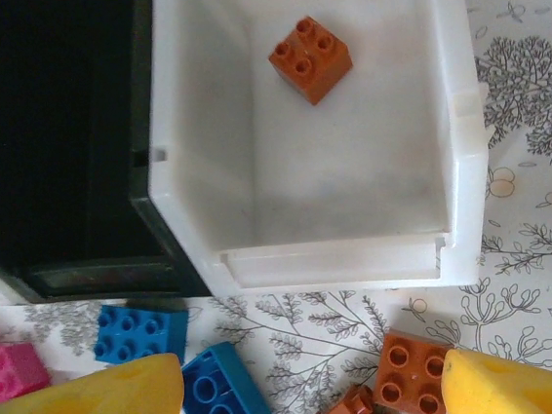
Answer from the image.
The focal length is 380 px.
Q1. To back off from the blue lego at (x=225, y=407), should the gripper head left or right in the camera's view?
A1. right

Q2. With pixel x growing to the right, is the x of the orange-brown lego at (x=312, y=58) minus the x of the blue lego at (x=225, y=407) negative or positive?
A2. positive

Q3. Viewed upside down, would the orange-brown lego at (x=312, y=58) look higher in the photo than the blue lego at (x=225, y=407)?
A3. no

